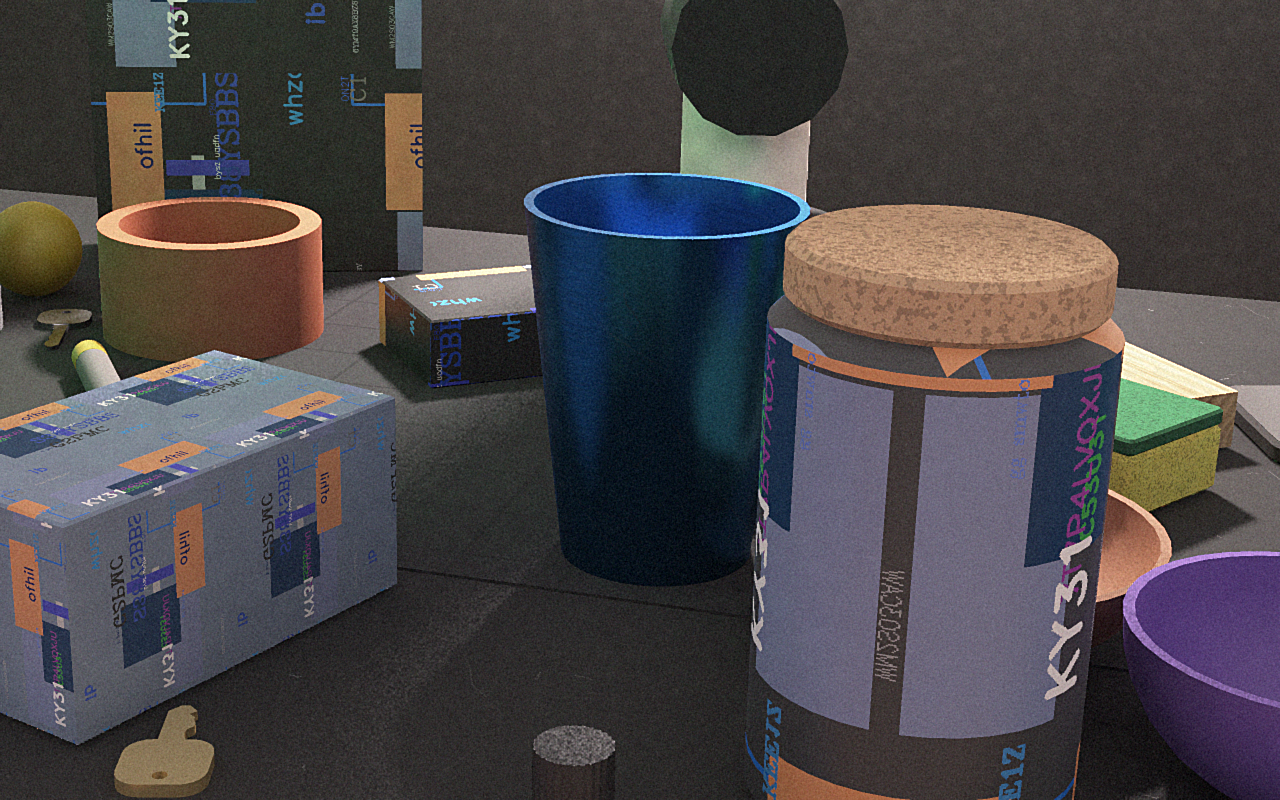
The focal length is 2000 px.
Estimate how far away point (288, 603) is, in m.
0.58
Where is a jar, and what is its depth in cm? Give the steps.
Location: (930, 506)
Edges: (758, 497), (1105, 515)
Apparent span = √((1105 - 758)² + (515 - 497)²) = 347 px
Physical span ≈ 8.0 cm
Distance = focal length · physical span / apparent span = 2000 · 8.0 / 347 = 46.1 cm
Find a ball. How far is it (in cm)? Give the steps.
Location: (37, 249)
Edges: (41, 202), (41, 295)
Apparent span = 295 - 202 = 93 px
Physical span ≈ 4.2 cm
Distance = focal length · physical span / apparent span = 2000 · 4.2 / 93 = 90.3 cm
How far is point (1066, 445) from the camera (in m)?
0.44
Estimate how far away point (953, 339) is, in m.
0.43
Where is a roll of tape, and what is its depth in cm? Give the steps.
Location: (210, 280)
Edges: (100, 282), (322, 274)
Apparent span = √((322 - 100)² + (282 - 274)²) = 222 px
Physical span ≈ 9.2 cm
Distance = focal length · physical span / apparent span = 2000 · 9.2 / 222 = 82.9 cm
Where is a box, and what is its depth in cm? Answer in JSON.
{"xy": [183, 532], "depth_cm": 53.3}
